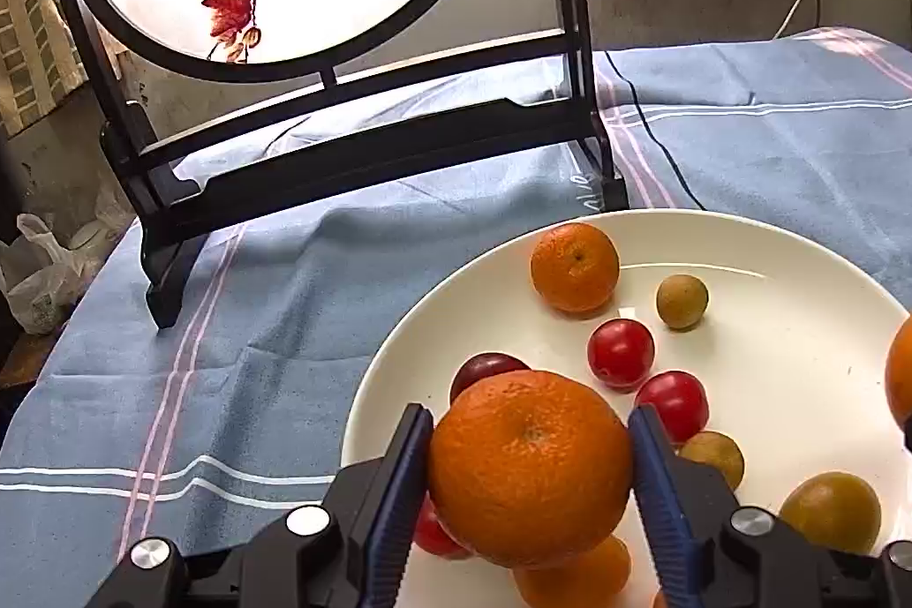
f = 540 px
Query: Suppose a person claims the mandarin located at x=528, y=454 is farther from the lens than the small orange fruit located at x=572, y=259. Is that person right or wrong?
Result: Wrong
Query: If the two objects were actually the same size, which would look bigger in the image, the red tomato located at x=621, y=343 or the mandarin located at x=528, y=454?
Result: The mandarin
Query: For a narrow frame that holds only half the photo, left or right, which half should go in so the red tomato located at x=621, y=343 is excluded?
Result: Left
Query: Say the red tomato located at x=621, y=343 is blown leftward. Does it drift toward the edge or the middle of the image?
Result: The middle
